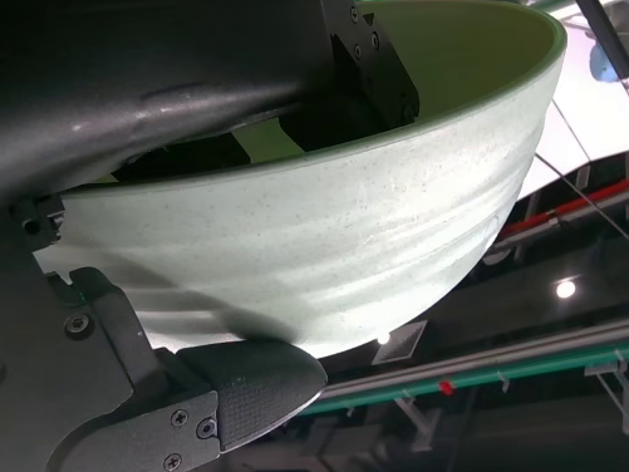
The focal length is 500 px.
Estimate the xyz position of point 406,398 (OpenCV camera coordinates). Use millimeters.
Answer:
(834, 1473, 4451)

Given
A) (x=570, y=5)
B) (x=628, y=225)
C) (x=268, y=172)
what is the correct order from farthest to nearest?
1. (x=628, y=225)
2. (x=570, y=5)
3. (x=268, y=172)

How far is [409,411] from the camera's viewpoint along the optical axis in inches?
170.59

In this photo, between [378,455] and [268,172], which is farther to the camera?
[378,455]

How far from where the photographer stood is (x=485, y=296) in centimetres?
457.2

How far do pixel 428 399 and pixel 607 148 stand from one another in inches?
118.29

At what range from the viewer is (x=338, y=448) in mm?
4592

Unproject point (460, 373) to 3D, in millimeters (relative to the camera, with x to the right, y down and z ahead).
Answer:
(1137, 1071, 3794)

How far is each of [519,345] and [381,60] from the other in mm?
3792

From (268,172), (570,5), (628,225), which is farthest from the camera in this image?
(628,225)

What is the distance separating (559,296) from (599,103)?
2486 millimetres

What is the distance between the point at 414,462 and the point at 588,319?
1772 mm

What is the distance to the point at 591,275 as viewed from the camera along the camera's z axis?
3.848 metres

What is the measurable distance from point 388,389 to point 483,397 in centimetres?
81.4

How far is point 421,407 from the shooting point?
432.9cm

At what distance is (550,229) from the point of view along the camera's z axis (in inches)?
182.01

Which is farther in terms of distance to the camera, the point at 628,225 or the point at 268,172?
the point at 628,225

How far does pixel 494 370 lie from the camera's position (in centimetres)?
357.3

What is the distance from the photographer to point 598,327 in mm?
3108

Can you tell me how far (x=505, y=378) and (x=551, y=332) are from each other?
52.6cm

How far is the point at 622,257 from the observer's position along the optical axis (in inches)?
147.74

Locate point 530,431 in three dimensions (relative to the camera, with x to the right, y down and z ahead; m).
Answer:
(1.572, 1.422, 3.501)
